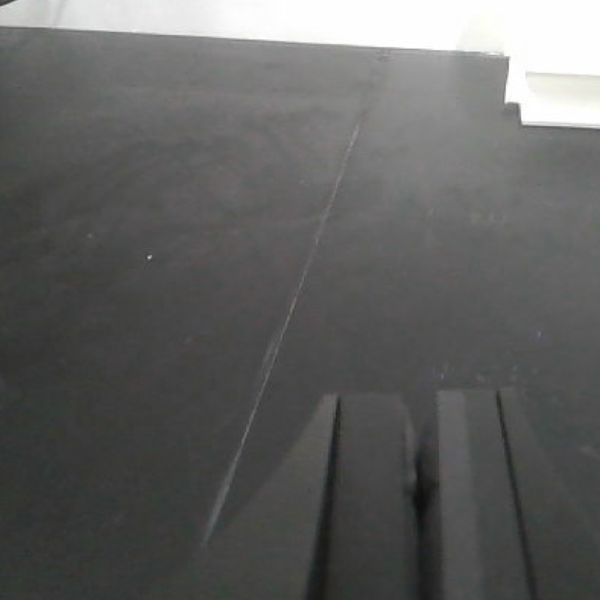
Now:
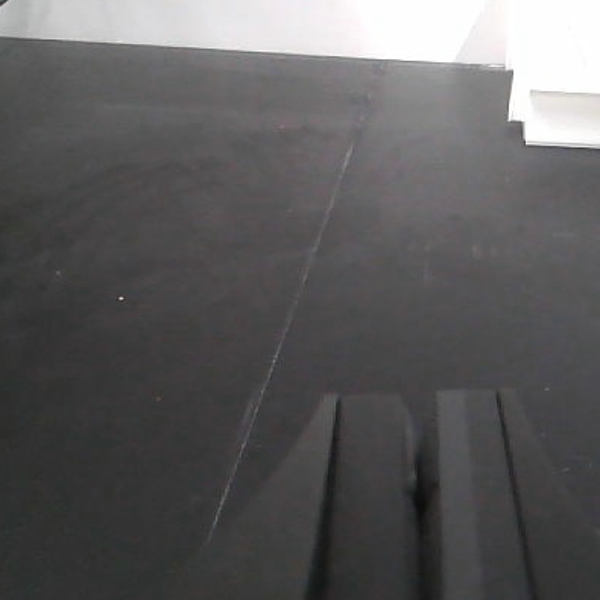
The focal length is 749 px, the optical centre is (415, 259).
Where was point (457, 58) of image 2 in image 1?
[458, 46]
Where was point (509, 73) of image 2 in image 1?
[506, 60]
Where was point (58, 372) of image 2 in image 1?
[96, 319]
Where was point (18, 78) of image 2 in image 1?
[41, 64]
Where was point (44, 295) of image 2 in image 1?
[79, 254]
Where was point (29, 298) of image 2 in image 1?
[65, 256]
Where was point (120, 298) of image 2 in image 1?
[149, 257]
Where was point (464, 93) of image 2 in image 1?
[463, 78]
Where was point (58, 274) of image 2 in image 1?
[90, 236]
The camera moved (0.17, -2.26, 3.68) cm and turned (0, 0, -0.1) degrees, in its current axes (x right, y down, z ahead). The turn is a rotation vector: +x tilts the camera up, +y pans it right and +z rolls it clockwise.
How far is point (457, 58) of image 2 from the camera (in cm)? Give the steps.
Match in image 1: (458, 46)
Lens distortion: small
Corrected for the turn = (458, 46) rotated by (0, 0, 0.1) degrees = (458, 46)
Disparity in y = 46 - 58 = -12 px
Pixels from centre = 46 - 259 = -213 px
Depth = (focal length * move down - pixels from centre * move ahead) / disparity = (749 * (-2.26) - (-213) * 3.68) / (-12) = (-1692.74 - (-783.84)) / (-12) = -908.9 / (-12) = 75.7 cm
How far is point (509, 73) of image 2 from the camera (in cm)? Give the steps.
Match in image 1: (506, 60)
Lens distortion: small
Corrected for the turn = (506, 60) rotated by (0, 0, 0.1) degrees = (506, 60)
Disparity in y = 60 - 73 = -13 px
Pixels from centre = 60 - 259 = -199 px
Depth = (focal length * move down - pixels from centre * move ahead) / disparity = (749 * (-2.26) - (-199) * 3.68) / (-13) = (-1692.74 - (-732.32)) / (-13) = -960.42 / (-13) = 73.9 cm
